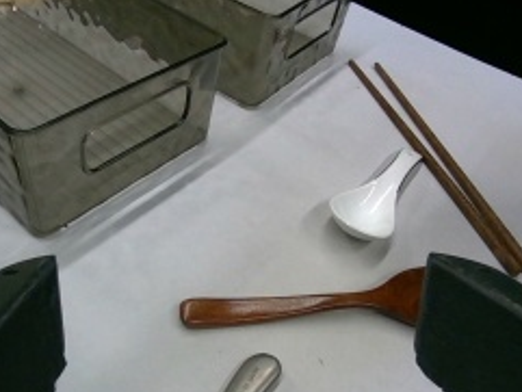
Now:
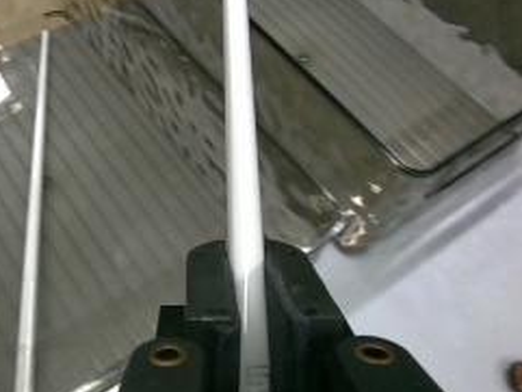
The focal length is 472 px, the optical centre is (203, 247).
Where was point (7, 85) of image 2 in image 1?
out of view
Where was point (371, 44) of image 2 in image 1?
[84, 76]
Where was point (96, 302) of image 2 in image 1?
out of view
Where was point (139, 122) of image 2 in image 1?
out of view
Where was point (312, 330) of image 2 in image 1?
on the gripper
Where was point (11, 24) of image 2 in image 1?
out of view
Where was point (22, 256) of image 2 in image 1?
out of view
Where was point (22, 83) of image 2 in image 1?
out of view
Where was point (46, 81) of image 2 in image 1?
out of view
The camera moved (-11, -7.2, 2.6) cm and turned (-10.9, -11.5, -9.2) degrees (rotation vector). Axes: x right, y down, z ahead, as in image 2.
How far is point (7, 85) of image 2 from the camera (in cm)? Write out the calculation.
In image 1: out of view, so can't triangulate
Depth: about 29.0 cm
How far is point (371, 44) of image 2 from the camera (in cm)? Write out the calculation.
In image 1: (84, 76)
Lens distortion: small
With the camera's turn undone = (84, 76) rotated by (10.9, 11.5, 9.2) degrees = (213, -39)
Shift in x = 213 - 371 = -158 px
Pixels from centre = 213 - 203 = 10 px
Depth = (focal length * move right - pixels from centre * move ahead) / shift = (472 * (-11) - 10 * 2.6) / (-158) = (-5192 - 26) / (-158) = -5218 / (-158) = 33.0 cm
